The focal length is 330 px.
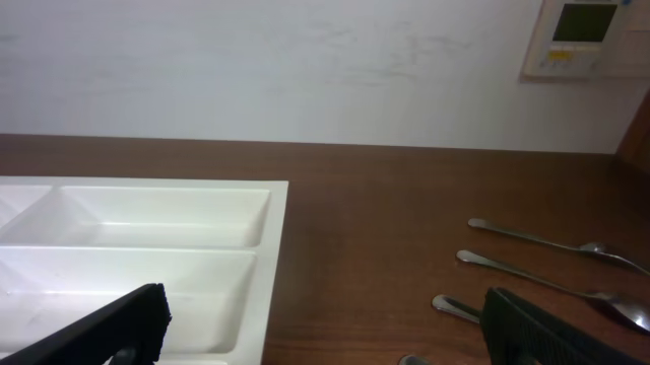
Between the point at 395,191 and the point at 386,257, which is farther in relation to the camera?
the point at 395,191

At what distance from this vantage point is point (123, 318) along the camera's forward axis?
0.245ft

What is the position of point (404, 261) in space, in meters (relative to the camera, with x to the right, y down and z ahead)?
(0.088, 0.085, 0.351)

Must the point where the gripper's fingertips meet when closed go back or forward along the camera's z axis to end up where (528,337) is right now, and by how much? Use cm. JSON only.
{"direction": "back", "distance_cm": 2.2}

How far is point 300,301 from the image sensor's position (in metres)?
0.300

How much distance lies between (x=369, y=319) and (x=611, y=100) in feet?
1.994

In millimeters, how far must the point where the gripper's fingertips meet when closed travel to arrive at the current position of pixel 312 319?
207

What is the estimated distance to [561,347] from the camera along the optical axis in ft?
0.210

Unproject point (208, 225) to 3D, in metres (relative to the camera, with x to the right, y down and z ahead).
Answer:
(-0.134, 0.052, 0.388)

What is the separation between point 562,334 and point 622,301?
341mm

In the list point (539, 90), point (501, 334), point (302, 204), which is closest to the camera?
point (501, 334)

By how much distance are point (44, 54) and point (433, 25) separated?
0.646m

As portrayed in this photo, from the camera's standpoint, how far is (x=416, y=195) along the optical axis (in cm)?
46.8

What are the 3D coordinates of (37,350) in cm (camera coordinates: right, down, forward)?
(-5.1, 3.0, 5.9)

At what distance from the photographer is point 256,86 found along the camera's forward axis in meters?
0.572

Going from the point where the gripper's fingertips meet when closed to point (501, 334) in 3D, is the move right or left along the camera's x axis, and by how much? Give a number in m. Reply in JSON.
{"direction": "right", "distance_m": 0.046}

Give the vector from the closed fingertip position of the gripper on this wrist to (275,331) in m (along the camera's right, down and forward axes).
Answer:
(-0.038, 0.090, 0.179)

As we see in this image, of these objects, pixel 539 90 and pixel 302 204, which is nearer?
pixel 302 204

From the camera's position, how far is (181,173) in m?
0.500

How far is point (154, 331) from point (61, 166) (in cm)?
55.6

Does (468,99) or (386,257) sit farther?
(468,99)

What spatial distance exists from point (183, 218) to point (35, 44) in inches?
17.37

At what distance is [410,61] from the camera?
549mm

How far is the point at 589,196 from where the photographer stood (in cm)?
48.1

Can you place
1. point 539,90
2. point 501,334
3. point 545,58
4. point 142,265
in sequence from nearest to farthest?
point 501,334 → point 142,265 → point 545,58 → point 539,90

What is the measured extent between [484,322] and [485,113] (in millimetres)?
576

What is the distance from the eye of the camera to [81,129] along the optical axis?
1.999ft
